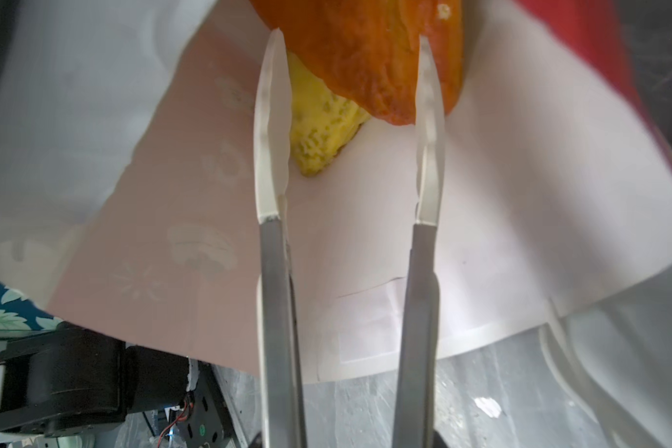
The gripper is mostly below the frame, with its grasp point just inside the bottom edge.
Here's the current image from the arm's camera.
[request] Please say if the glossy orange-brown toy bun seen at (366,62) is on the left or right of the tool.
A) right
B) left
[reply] A
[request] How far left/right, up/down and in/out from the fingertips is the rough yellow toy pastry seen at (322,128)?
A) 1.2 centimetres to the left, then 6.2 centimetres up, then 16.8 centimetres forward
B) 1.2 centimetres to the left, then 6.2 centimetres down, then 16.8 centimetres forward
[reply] A
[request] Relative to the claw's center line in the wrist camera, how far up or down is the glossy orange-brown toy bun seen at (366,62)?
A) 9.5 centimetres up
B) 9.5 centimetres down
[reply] A
